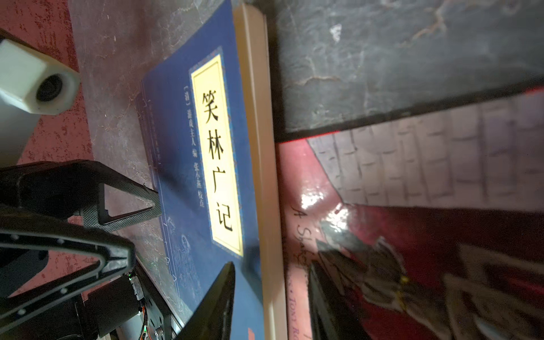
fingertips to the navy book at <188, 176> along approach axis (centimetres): 5.0
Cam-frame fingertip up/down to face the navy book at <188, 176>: up
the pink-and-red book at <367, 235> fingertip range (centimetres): 5.0
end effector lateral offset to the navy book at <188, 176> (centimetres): 5.2 to the left
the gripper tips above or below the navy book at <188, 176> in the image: below
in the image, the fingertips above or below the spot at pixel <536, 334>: above
